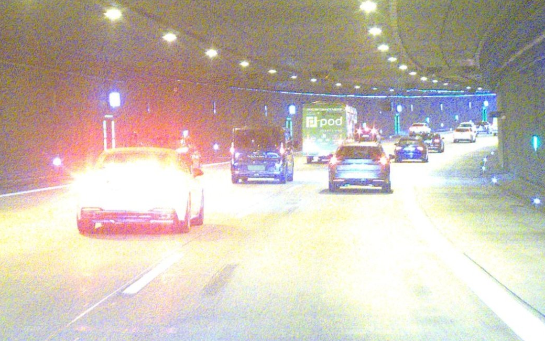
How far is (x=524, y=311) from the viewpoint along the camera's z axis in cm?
1614

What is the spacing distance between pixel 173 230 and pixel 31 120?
2771cm

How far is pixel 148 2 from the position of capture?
152ft

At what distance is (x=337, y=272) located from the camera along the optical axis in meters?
20.7

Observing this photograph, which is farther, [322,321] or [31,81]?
[31,81]

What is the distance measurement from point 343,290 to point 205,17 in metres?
34.6

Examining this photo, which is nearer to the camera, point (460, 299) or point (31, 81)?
point (460, 299)

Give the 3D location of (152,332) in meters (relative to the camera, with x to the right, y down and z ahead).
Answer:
(-0.95, 1.27, 14.20)

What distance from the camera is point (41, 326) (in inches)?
568

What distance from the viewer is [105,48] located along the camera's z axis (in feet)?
215

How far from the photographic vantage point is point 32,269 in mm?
20771

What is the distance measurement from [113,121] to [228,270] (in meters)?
50.4

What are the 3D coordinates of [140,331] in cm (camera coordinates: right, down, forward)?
(-104, 126, 1412)

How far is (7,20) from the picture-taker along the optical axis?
50.1 m

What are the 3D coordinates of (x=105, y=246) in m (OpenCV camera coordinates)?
(-2.33, 1.06, 25.13)

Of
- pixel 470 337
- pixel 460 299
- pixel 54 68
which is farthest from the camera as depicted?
pixel 54 68

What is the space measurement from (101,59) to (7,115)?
51.1 feet

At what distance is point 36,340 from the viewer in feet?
44.4

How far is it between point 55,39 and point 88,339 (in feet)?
150

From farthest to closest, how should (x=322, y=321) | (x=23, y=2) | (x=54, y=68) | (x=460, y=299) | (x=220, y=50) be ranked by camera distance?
1. (x=220, y=50)
2. (x=54, y=68)
3. (x=23, y=2)
4. (x=460, y=299)
5. (x=322, y=321)

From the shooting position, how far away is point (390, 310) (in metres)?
16.0

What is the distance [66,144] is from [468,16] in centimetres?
1559
